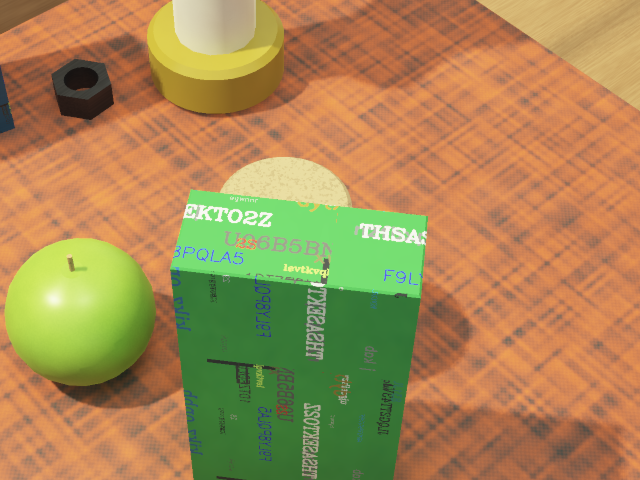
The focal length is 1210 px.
The scene depth at the nut at pixel (80, 79) is 28.7 inches.
The scene depth at the spot at (361, 91) is 29.1 inches.
The scene depth at the box at pixel (295, 335) is 18.2 inches.
The scene depth at the spot at (286, 448) is 20.9 inches.
